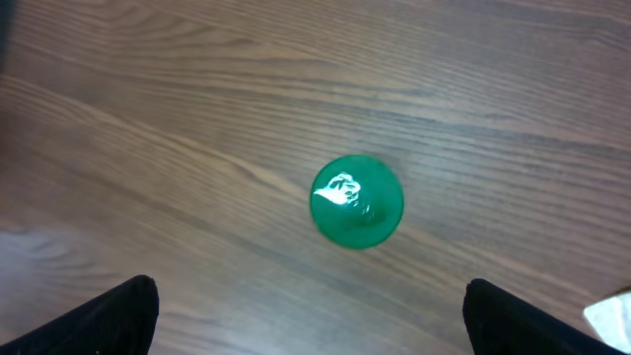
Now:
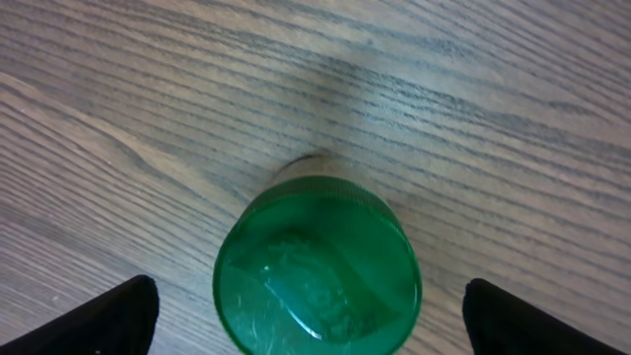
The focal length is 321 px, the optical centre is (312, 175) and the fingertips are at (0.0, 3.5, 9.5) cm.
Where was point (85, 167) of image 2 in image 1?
[220, 183]
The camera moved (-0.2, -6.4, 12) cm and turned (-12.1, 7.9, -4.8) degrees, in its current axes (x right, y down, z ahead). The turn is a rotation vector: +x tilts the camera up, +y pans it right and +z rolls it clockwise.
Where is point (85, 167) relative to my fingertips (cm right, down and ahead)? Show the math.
Same point in image 1: (220, 183)
Lens distortion: small
Without the rotation = (220, 183) rotated by (12.1, -7.9, 4.8) degrees = (170, 103)
Disparity in x = 170 - 85 = 85 px
Pixels from centre = 170 - 312 = -142 px
Depth = (focal length * move right - pixels from centre * move ahead) / disparity = (321 * (-0.2) - (-142) * 12) / 85 = (-64.2 - (-1704)) / 85 = 1639.8 / 85 = 19.3 cm
Right of the camera ~ -13.8 cm
Down from the camera ~ -0.5 cm
Offset = (right, down, depth) - fingertips = (-13.8, -0.5, 19.3) - (0.0, 3.5, 9.5) = (-13.8, -4.0, 9.8) cm
Between the fingers? no
